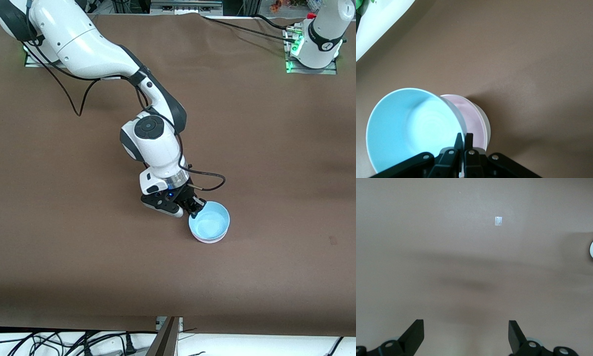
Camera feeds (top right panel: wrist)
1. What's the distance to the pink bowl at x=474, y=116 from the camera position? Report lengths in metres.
0.233 metres
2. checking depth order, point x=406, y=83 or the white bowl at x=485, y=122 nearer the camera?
the white bowl at x=485, y=122
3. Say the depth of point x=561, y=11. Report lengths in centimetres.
20.3 centimetres
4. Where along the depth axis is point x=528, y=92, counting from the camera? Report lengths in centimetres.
21.5 centimetres
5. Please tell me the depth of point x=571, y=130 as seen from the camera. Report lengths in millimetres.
187 millimetres
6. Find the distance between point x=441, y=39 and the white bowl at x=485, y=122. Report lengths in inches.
7.6 inches
